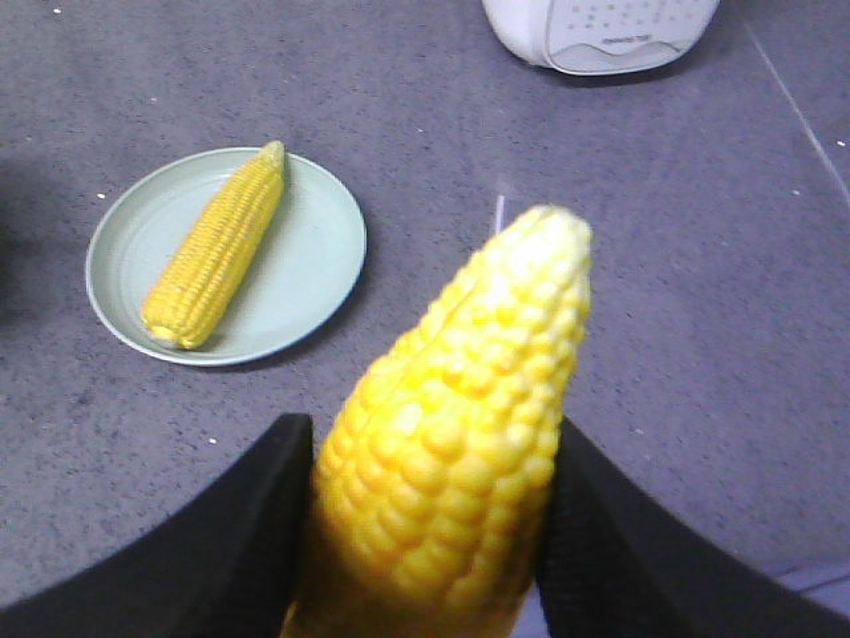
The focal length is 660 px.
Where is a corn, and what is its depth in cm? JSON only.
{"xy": [434, 464], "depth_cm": 9.6}
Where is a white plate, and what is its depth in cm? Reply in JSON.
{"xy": [311, 253], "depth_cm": 49.8}
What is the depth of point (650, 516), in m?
0.085
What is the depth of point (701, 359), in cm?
45.8
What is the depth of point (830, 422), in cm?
43.3
